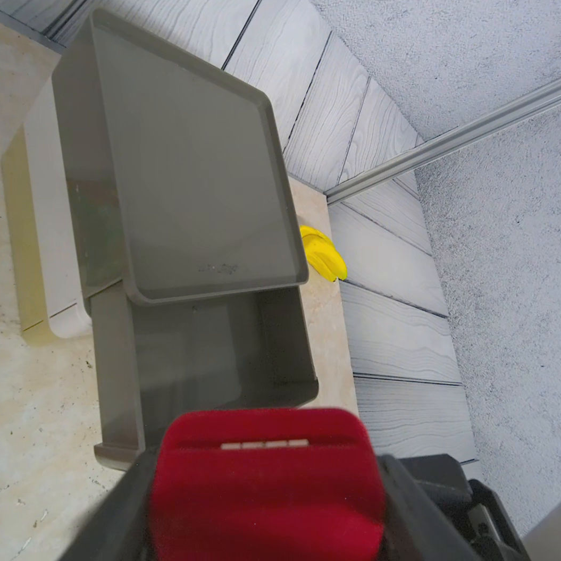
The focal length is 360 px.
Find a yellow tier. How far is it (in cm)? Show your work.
Location: (15, 210)
Edge pixels: (9, 146), (39, 343)
Span in the image = √((39 - 9)² + (343 - 146)²) = 199 px
Actual span ≈ 18.7 cm
Depth = focal length × actual span / span in the image = 360 × 18.7 / 199 = 33.8 cm
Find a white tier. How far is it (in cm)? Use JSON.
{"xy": [48, 200], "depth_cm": 29.8}
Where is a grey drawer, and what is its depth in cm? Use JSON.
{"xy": [202, 354], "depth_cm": 32.4}
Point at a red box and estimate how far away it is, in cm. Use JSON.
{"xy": [263, 487], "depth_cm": 7.1}
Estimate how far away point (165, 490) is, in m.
0.072
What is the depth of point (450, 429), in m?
0.727
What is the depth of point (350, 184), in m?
0.878
